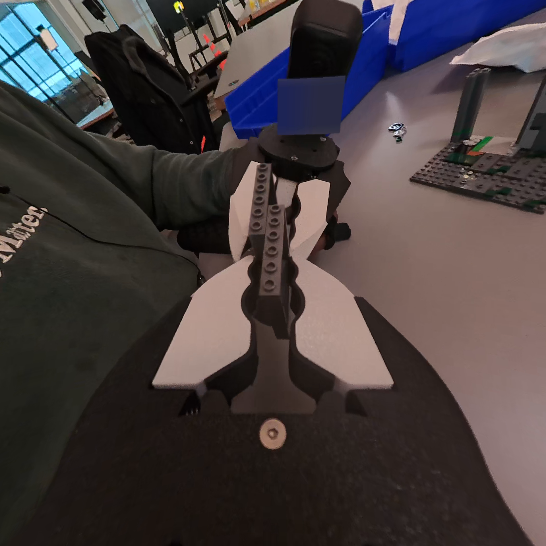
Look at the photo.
depth of pixel <499, 347>

Approx. 16.7cm

Estimate the camera's range to the grey table at pixel <413, 295>.

Approx. 21.0cm

Quick sanity check: the black chair at pixel <148, 97> more than 240cm out from the camera?

Nope

How far from the camera would you say pixel <469, 355> is?

Approx. 17.1cm

What is the depth value of the dark grey baseplate at pixel <472, 180>?

Approx. 25.2cm

Give me the depth of pixel <524, 168>.

Approx. 23.7cm

How distant is the dark grey baseplate at pixel <472, 180> from the grey table at pixel <413, 295>?

Approx. 15.8cm

